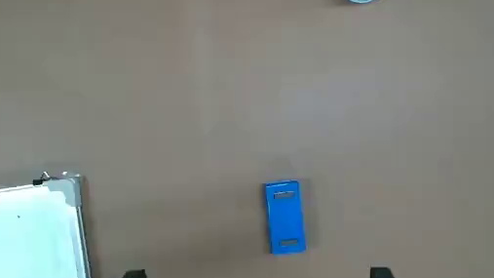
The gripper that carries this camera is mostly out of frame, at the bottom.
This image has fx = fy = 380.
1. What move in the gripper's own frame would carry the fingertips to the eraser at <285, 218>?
right 1.0 cm; down 11.5 cm; forward 40.5 cm
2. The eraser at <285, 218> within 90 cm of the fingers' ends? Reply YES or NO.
YES
